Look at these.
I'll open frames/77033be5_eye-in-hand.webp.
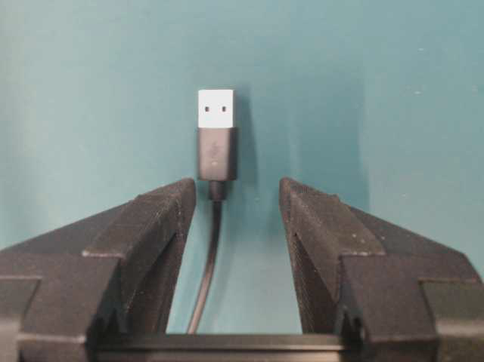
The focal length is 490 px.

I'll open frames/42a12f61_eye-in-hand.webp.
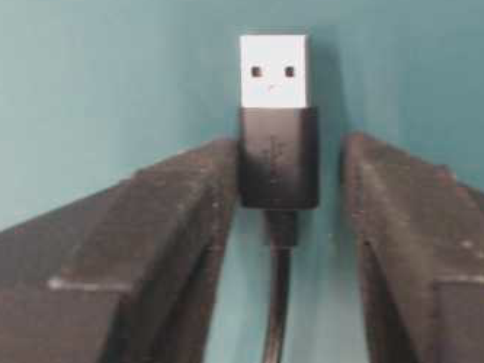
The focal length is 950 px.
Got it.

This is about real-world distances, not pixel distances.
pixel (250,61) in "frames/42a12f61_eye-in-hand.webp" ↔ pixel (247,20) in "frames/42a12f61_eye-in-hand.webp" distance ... 1.0 centimetres.
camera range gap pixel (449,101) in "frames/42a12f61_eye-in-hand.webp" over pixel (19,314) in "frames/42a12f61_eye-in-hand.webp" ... 7.7 centimetres.
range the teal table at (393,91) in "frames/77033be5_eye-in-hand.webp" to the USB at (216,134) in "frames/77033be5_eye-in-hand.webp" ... 6.1 centimetres.
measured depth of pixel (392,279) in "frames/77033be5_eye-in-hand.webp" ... 7.7 centimetres.
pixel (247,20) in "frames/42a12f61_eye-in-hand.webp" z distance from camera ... 15.3 centimetres.
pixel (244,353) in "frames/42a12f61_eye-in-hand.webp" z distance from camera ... 16.5 centimetres.
